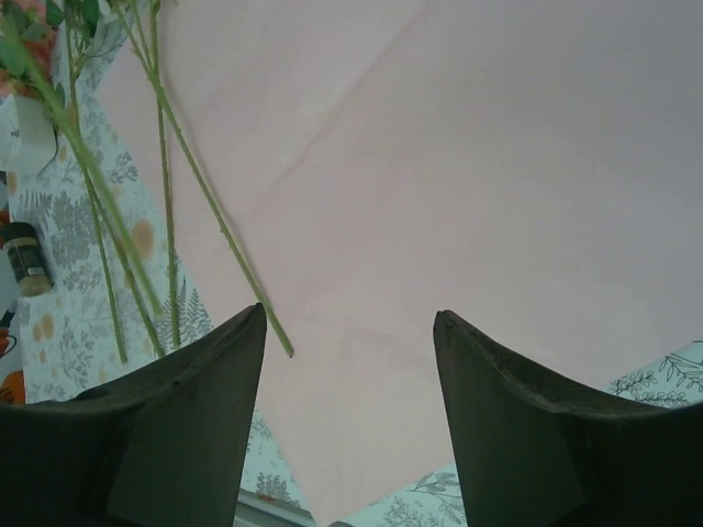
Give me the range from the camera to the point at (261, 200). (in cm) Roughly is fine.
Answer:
The depth is 38cm.
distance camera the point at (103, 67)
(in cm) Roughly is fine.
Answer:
It's 51cm away.
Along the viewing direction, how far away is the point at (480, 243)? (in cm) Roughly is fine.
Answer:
Looks like 28cm.
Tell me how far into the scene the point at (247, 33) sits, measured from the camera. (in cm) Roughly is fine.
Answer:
The camera is 38cm from the point at (247, 33).
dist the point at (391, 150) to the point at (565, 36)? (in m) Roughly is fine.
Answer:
Approximately 0.12m.
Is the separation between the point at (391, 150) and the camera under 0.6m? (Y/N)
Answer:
Y.
